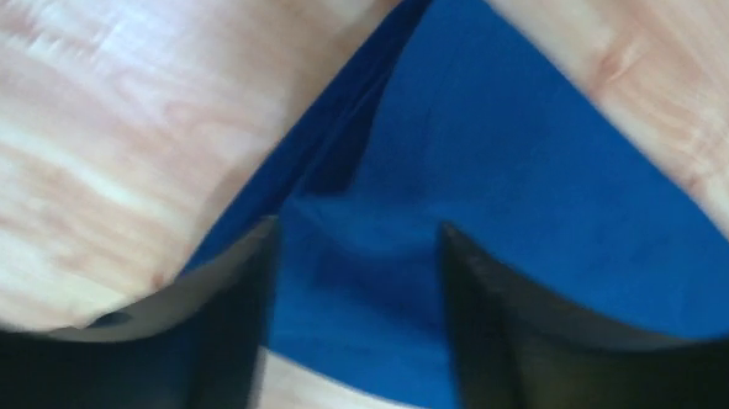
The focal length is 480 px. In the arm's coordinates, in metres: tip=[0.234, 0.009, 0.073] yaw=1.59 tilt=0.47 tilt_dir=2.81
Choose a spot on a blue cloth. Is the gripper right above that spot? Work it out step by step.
Blue cloth: pixel (447, 121)
Spot straight below the gripper: (333, 155)
Gap right in the image ≈ 0.049 m
Gap up in the image ≈ 0.014 m
Image right, in the arm's axes = (cos(yaw), sin(yaw)) = (cos(1.59), sin(1.59)) = (-0.019, 1.000)
Image up, in the arm's axes = (-sin(yaw), cos(yaw)) = (-1.000, -0.019)
Move = gap right × image right + gap up × image up = 0.049 × (-0.019, 1.000) + 0.014 × (-1.000, -0.019) = (-0.015, 0.049) m
Target = tip + move = (0.234, 0.009) + (-0.015, 0.049) = (0.219, 0.058) m
Distance to move = √((-0.015)² + 0.049²) = 0.051 m
Lined up (within 0.02 m)? 0.051 ≥ 0.02, so no
